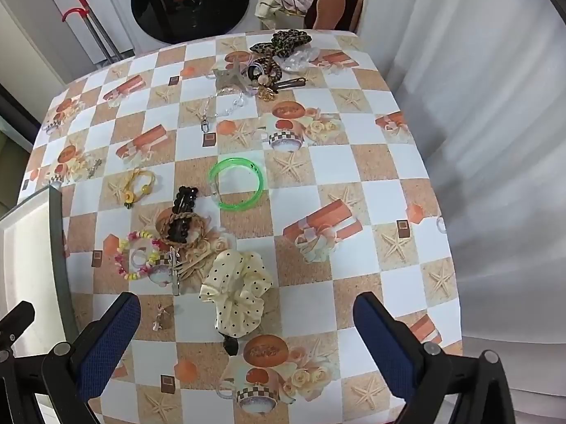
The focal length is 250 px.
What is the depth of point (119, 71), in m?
0.449
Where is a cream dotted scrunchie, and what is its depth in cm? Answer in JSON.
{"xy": [237, 280], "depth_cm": 25.8}
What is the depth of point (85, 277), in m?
0.319
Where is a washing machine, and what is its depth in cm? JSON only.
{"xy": [164, 12], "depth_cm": 73.0}
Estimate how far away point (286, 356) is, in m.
0.268
